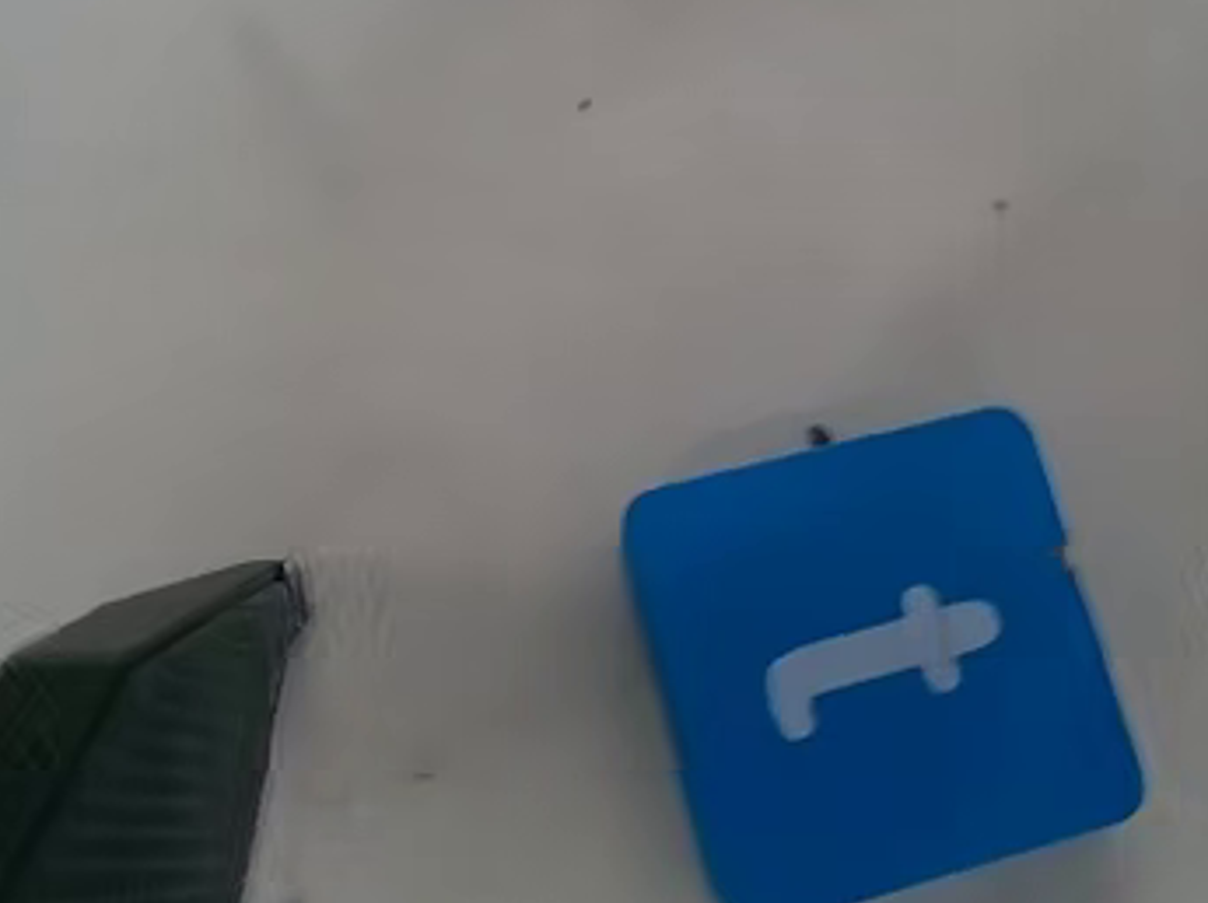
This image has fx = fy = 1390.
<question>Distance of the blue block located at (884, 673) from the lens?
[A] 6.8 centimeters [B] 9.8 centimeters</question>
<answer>B</answer>
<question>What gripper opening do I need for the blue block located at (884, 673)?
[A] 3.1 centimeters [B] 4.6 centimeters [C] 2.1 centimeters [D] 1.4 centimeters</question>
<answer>A</answer>
